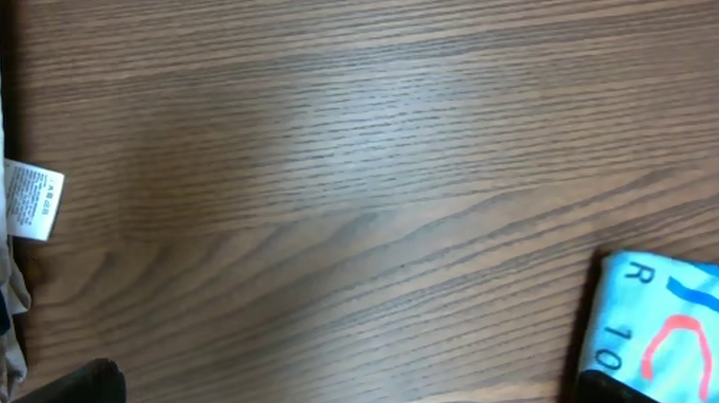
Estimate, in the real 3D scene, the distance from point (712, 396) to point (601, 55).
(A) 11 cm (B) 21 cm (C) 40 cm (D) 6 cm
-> B
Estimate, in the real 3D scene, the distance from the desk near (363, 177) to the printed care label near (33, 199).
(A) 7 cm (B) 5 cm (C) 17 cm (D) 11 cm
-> C
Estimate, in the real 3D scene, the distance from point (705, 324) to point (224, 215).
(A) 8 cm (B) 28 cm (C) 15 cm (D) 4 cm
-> B
